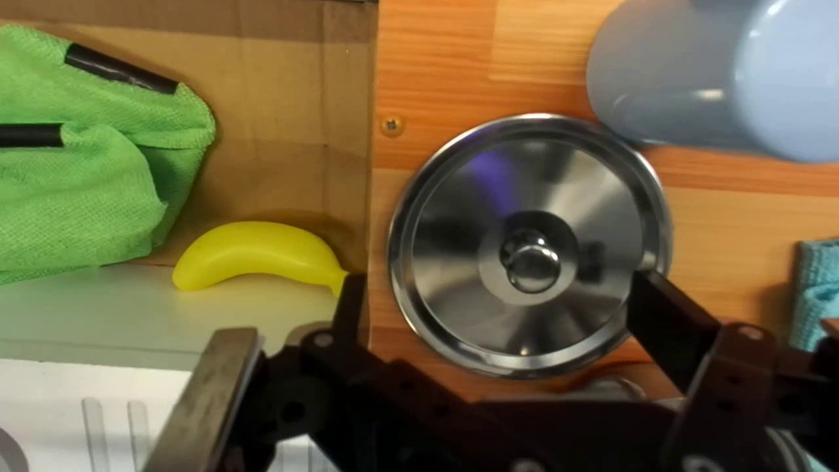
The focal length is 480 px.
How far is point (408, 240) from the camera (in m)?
0.17
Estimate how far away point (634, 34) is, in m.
0.13
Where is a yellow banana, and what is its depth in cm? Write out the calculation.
Location: (259, 252)
Endpoints: (182, 254), (337, 261)
Apparent size = sqrt((337 - 182)^2 + (261 - 254)^2) = 155 px
Real size ≈ 8.3 cm
Distance from the camera = focal length * real size / apparent size = 480 * 8.3 / 155 = 25.7 cm
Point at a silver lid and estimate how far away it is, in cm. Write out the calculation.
Location: (472, 282)
Endpoints: (455, 363), (600, 127)
Apparent size = sqrt((600 - 455)^2 + (363 - 127)^2) = 277 px
Real size ≈ 9.8 cm
Distance from the camera = focal length * real size / apparent size = 480 * 9.8 / 277 = 17.0 cm
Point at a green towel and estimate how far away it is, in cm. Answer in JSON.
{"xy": [85, 183], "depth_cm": 23.0}
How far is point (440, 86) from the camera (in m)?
0.16
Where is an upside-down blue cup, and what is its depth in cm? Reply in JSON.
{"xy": [674, 77], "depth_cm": 10.7}
